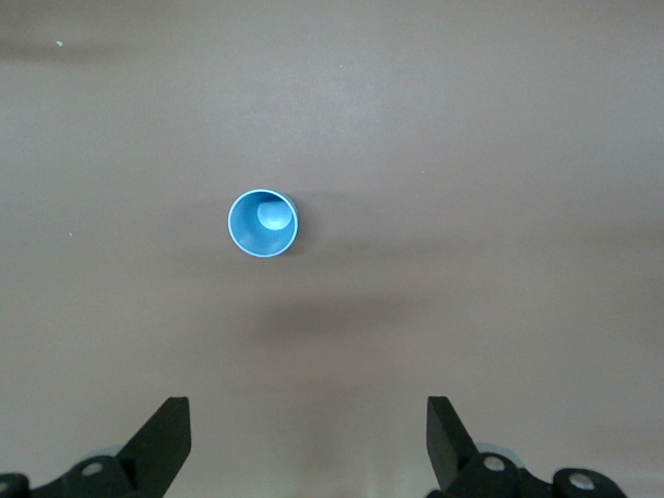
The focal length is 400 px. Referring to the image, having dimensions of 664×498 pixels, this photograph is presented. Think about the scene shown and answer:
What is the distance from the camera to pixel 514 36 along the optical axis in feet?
1.667

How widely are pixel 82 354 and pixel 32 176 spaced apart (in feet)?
0.867

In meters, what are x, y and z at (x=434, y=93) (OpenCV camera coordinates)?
(0.129, -0.208, 0.523)

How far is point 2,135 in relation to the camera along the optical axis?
20.58 inches

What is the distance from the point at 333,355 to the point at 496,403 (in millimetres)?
273

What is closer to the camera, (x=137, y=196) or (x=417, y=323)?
(x=137, y=196)

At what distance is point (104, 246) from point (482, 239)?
0.535m

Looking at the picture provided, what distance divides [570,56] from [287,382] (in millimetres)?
598

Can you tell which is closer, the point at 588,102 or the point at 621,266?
the point at 588,102

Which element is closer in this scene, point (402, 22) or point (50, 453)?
point (402, 22)

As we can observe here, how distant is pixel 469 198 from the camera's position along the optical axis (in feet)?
1.826

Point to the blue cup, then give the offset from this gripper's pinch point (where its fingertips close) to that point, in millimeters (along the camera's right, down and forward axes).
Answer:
(264, 223), offset (-88, -103, 390)

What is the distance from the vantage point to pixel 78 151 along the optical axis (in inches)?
20.86

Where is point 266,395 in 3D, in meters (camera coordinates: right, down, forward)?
(-0.108, 0.221, 0.624)

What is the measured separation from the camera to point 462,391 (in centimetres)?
62.9

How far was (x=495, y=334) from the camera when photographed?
1.991ft

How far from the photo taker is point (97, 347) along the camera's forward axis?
59.8 cm

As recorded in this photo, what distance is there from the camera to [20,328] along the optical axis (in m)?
0.588
